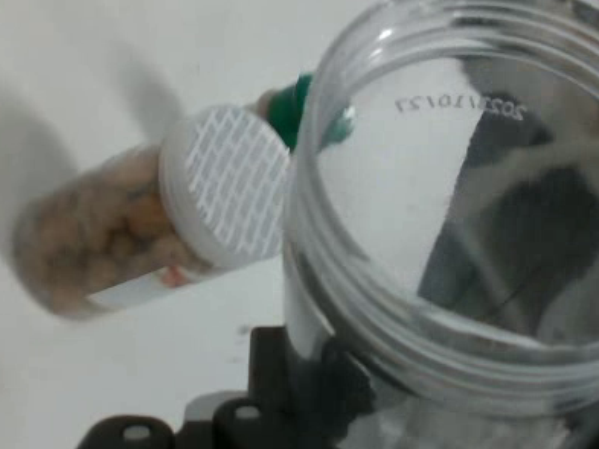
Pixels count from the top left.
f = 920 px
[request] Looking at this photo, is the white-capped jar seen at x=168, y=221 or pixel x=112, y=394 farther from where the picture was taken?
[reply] pixel x=112, y=394
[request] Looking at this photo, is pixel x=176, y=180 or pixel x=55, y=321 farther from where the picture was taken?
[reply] pixel x=55, y=321
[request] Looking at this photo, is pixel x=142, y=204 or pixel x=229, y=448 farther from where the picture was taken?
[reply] pixel x=142, y=204
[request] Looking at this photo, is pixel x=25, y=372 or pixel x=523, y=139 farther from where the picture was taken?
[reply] pixel x=25, y=372
